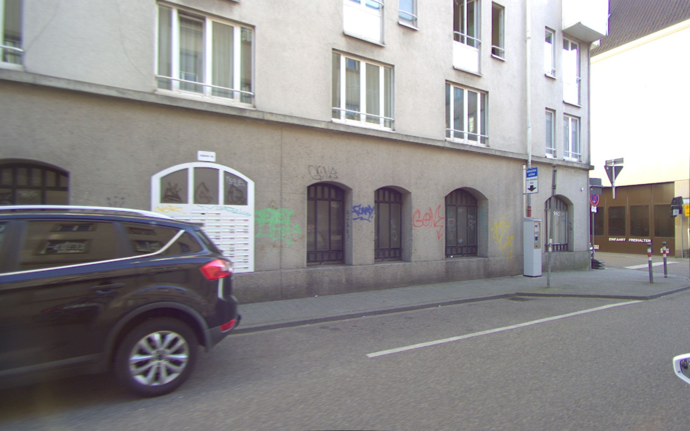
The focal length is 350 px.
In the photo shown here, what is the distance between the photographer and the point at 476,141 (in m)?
10.1

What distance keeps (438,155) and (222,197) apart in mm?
5575

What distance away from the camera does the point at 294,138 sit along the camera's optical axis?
730 centimetres

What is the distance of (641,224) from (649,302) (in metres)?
18.6

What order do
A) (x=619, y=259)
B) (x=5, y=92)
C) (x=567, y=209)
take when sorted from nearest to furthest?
(x=5, y=92), (x=567, y=209), (x=619, y=259)

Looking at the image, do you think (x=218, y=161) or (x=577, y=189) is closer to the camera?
(x=218, y=161)

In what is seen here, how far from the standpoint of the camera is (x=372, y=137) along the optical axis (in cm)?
826

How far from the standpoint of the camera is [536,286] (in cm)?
873

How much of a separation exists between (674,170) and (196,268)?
25703mm

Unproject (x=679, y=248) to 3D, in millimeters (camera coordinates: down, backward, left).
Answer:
(1593, -19351, -18133)

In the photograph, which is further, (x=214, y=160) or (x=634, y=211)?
(x=634, y=211)

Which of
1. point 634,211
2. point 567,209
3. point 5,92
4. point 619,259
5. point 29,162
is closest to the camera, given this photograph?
point 5,92

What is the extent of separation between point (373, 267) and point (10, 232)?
6392mm

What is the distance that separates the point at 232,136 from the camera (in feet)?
21.9

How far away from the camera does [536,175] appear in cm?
1008

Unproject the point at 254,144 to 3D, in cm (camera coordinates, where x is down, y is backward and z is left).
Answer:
(-137, -688, 181)

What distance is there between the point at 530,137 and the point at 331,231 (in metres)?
7.21

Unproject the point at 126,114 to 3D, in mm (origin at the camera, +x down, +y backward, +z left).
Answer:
(-1640, -5820, 3637)

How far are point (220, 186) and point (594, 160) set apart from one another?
25.3m

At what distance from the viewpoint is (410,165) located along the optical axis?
8.84m

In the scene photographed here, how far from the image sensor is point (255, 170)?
690 centimetres

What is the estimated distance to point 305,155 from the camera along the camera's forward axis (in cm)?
740

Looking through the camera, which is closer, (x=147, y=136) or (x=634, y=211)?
(x=147, y=136)
